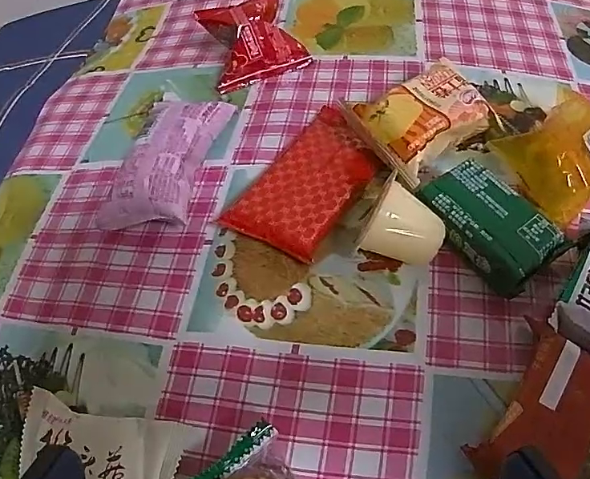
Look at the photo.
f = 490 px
please estimate depth for the spot at (156, 299) Around 26.0 centimeters.
Depth of the spot at (457, 209) from the viewer? Roughly 24.1 centimeters from the viewpoint.
How far is the spot at (211, 77) from where the picture was taken? Around 38.2 centimeters.
How much more distant from the viewpoint is the spot at (579, 26) than the spot at (225, 418)? Around 16.0 centimeters, I think.
